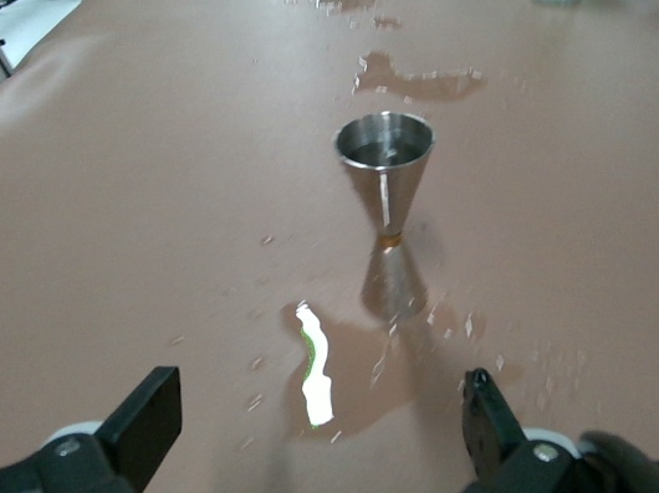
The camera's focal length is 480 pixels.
From the fingertips, the distance to the steel cone-shaped cup near [383, 148] comes to 0.133 m.
